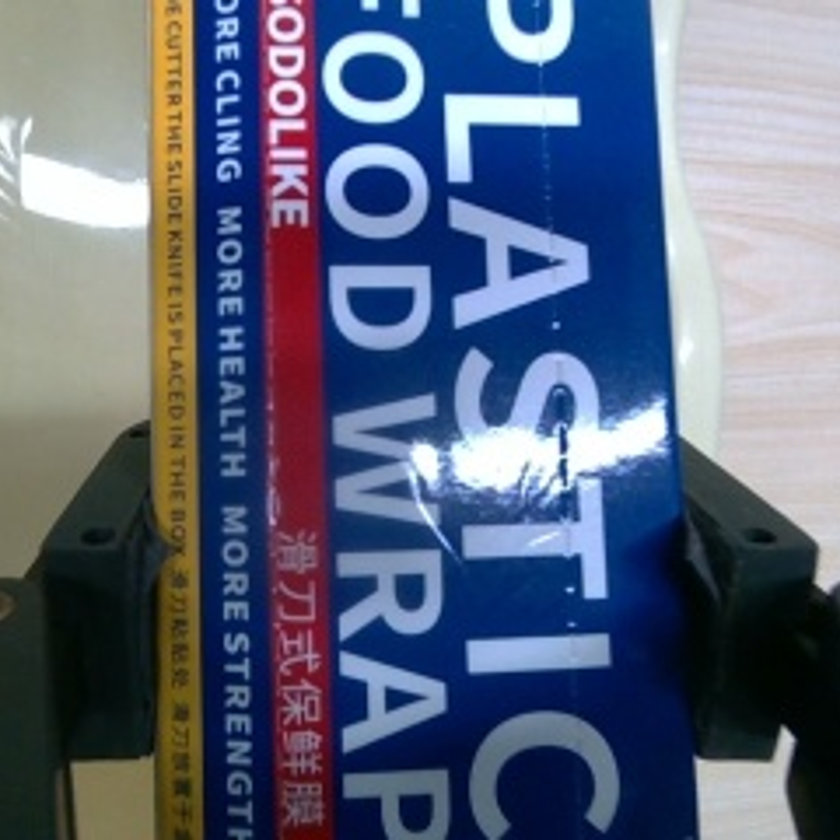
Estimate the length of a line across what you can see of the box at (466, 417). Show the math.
True size ≈ 5.4 cm
Opposite edges: (154, 421), (668, 415)
Size in the image = √((668 − 154)² + (421 − 415)²) = 514 px
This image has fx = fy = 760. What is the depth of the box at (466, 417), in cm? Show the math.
Depth = focal length × true size ÷ size in the image = 760 × 5.4 ÷ 514 = 8.0 cm
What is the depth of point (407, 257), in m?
0.080
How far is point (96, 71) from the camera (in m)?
0.232
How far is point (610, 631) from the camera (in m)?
0.079
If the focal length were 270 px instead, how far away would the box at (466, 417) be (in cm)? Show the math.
Depth = focal length × true size ÷ size in the image = 270 × 5.4 ÷ 514 = 2.8 cm
